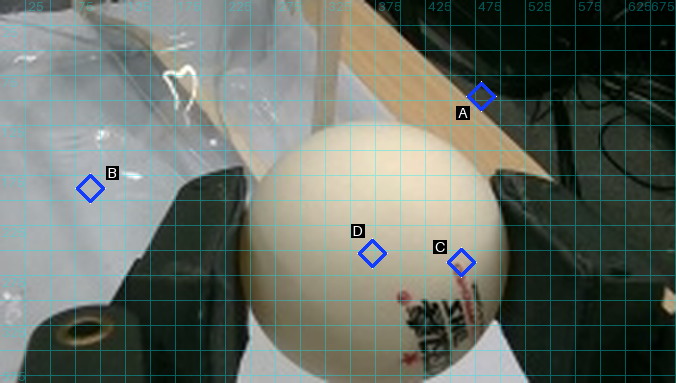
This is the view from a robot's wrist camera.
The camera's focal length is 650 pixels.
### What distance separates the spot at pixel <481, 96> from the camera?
Around 161.8 centimetres.

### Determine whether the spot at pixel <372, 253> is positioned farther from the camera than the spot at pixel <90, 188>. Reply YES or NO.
NO

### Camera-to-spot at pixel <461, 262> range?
Looks like 8.4 centimetres.

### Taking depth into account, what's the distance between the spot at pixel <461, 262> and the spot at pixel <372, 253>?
About 1.2 centimetres apart.

